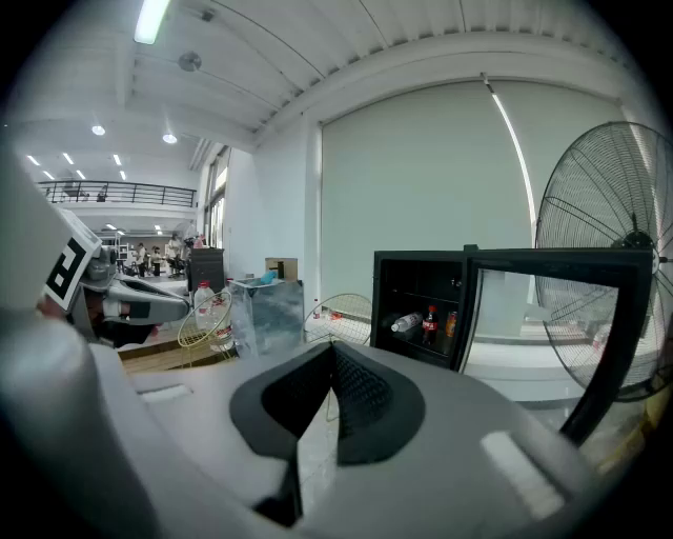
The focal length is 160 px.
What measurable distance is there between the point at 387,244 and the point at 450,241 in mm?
492

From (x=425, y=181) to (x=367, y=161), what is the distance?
0.570m

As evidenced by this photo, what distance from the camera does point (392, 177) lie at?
1.204 m

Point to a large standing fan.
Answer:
(620, 233)

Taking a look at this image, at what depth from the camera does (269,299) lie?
1.243 metres

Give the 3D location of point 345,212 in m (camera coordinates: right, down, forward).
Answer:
(0.105, -0.519, 1.498)

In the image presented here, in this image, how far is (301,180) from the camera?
1529 mm

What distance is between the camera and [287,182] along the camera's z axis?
5.444 feet

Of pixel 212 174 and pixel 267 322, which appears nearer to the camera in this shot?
pixel 267 322

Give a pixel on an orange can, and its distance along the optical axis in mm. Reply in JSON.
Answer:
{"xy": [451, 325], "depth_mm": 637}

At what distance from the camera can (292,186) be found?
1.609m

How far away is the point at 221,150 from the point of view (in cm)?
397.2

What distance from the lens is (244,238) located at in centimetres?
237.2

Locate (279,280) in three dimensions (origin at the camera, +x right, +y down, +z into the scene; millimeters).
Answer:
(-580, 157, 1613)

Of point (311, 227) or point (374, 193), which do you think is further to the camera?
point (311, 227)

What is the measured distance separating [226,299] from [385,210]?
1.774 m

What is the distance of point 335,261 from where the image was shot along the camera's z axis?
160.2 cm

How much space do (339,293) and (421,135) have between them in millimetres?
1641

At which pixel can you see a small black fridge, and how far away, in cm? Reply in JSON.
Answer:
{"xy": [420, 311], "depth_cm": 81.3}

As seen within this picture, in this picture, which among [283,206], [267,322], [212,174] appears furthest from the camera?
[212,174]
